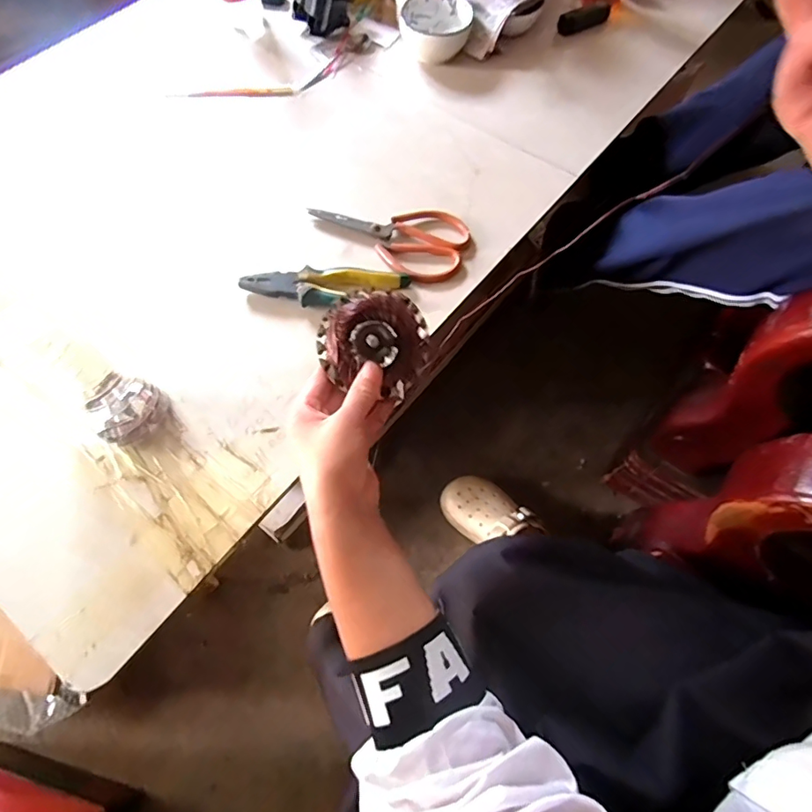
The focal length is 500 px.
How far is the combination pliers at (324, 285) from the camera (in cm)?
58.7
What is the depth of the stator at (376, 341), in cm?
39.9
